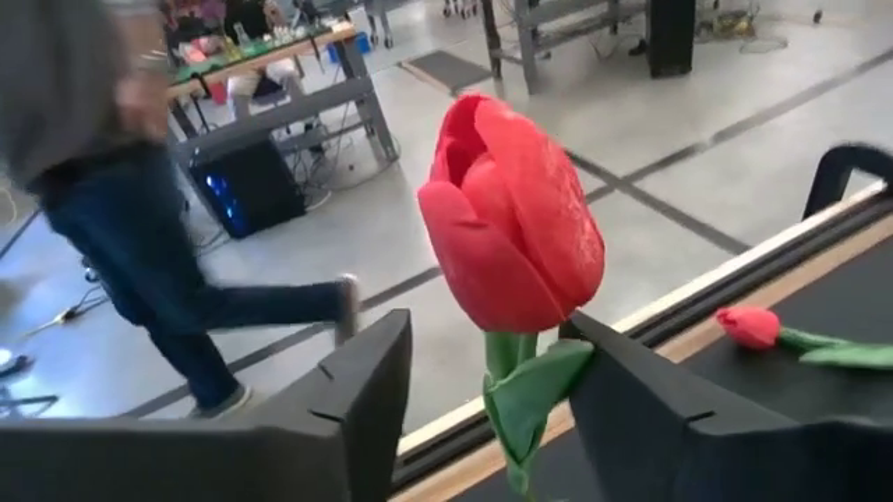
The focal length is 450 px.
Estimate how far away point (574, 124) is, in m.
2.92
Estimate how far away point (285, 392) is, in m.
0.07
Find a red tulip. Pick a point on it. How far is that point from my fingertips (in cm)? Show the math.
Where the fingertips would meet: pixel (491, 334), depth ≈ 11.0 cm
Red tulip: pixel (751, 325), depth ≈ 38.0 cm
Forward = object depth − fingertip depth = 38.0 − 11.0 = 27.0 cm
Right of the fingertips ≈ 24.6 cm
Down from the fingertips ≈ 4.1 cm
Distance = √(forward² + right² + down²) = √(27.0² + 24.6² + 4.1²) = 36.8 cm
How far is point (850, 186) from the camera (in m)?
0.53
